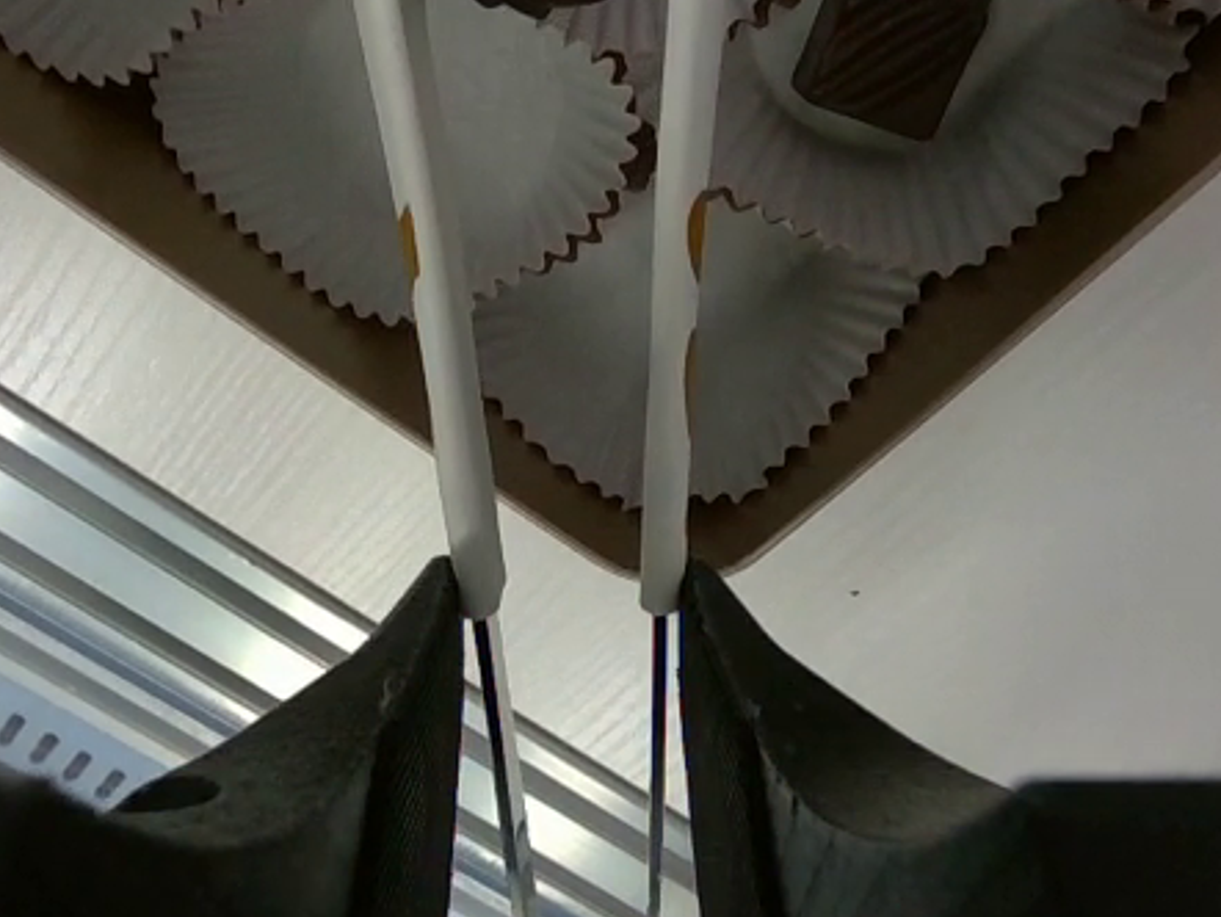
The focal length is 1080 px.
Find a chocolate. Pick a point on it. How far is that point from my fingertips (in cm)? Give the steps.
Where the fingertips would meet: at (573, 588), depth ≈ 14.9 cm
Chocolate: at (901, 20), depth ≈ 17.1 cm
Ahead = object depth − fingertip depth = 17.1 − 14.9 = 2.2 cm
Right of the fingertips ≈ 5.2 cm
Down from the fingertips ≈ -8.7 cm
Distance = √(ahead² + right² + down²) = √(2.2² + 5.2² + (-8.7)²) = 10.4 cm
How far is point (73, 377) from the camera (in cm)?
25.0
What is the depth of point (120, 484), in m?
0.27
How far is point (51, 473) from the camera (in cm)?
26.6
